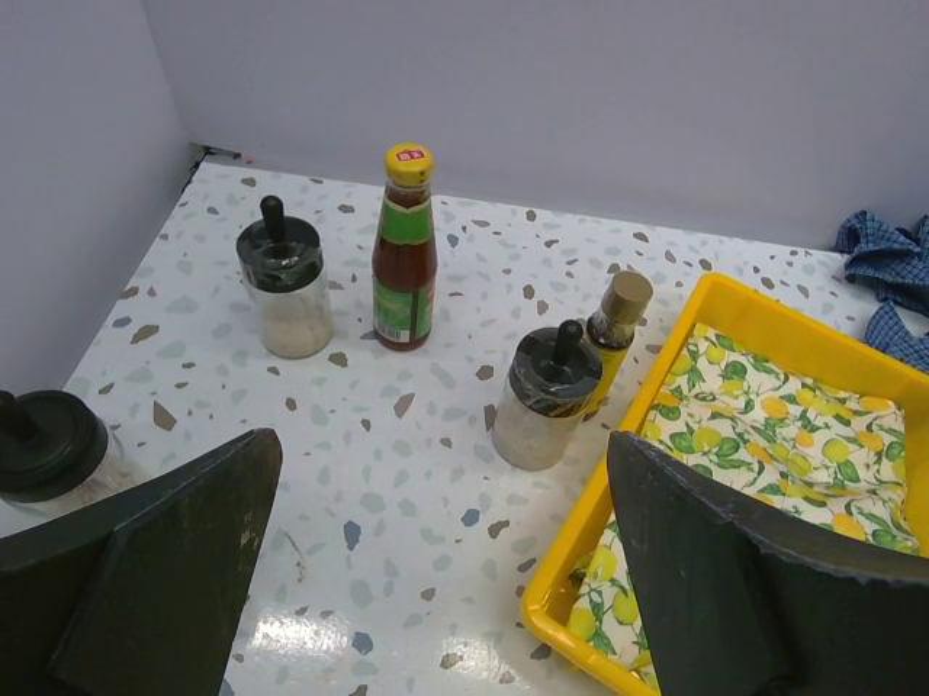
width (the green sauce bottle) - 1.8 in
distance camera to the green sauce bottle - 16.7 in
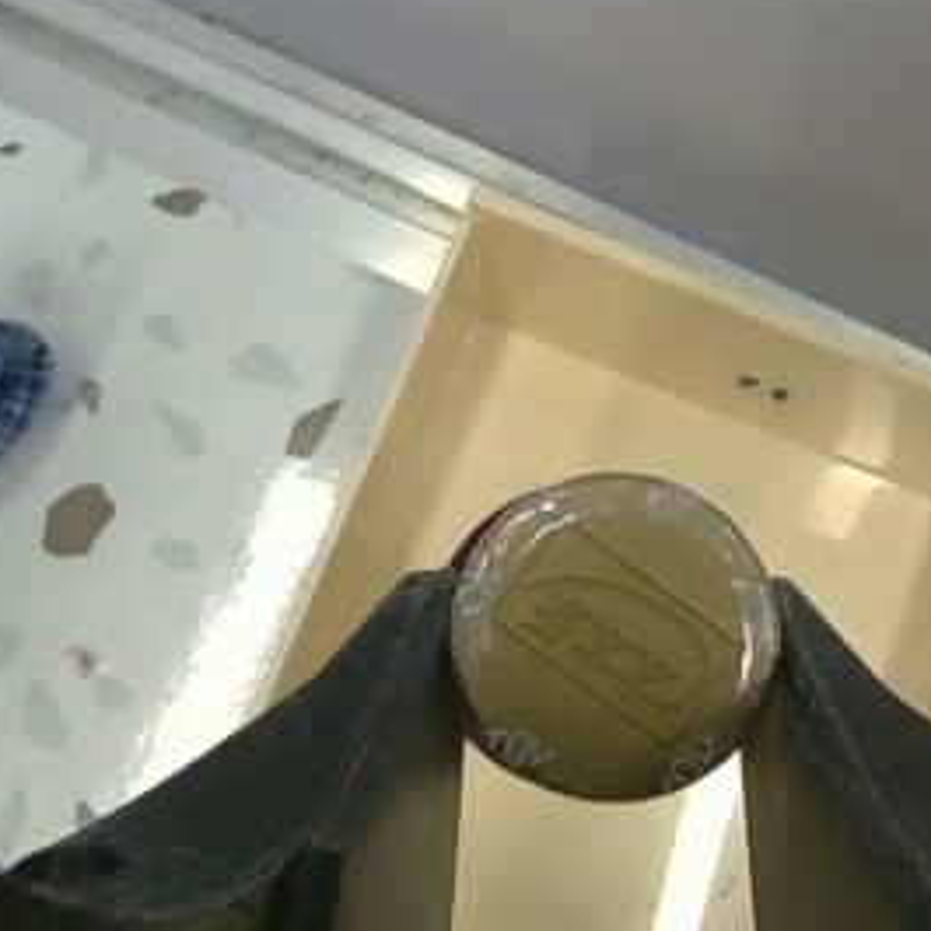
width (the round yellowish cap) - 1.2 in
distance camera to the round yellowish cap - 4.8 in
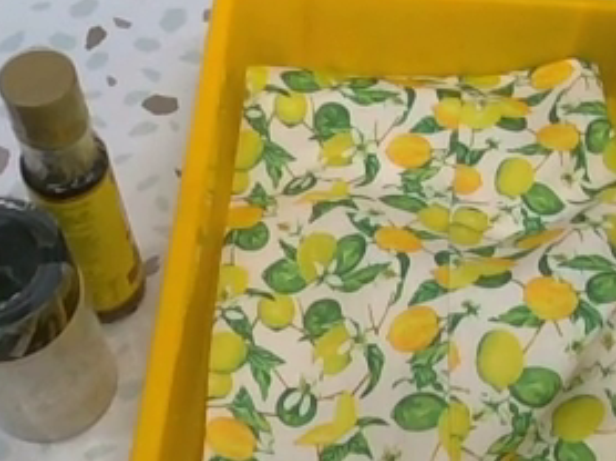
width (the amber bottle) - 1.3 in
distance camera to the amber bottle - 13.6 in
